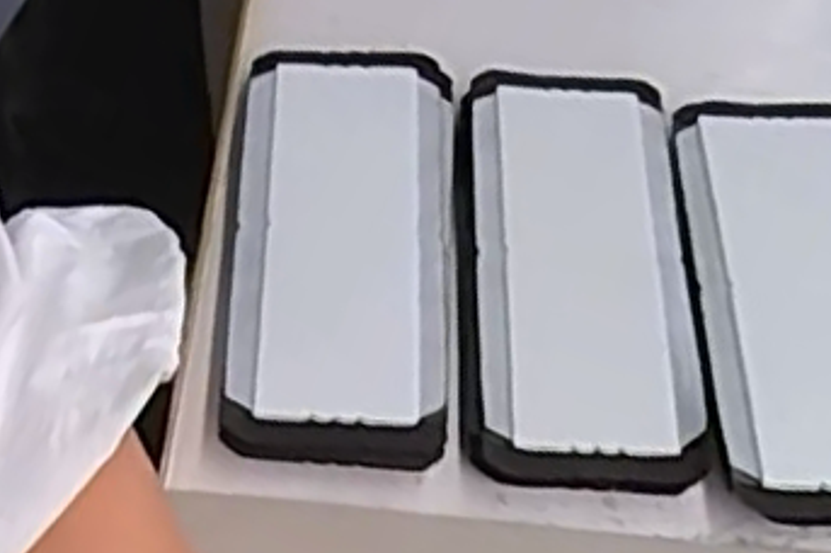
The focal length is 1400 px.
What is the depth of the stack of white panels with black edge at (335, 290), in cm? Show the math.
Endpoints: (340, 55), (332, 464)
Actual size ≈ 14.1 cm
Size in pixels = √((340 - 332)² + (464 - 55)²) = 409 px
Depth = focal length × actual size / size in pixels = 1400 × 14.1 / 409 = 48.3 cm
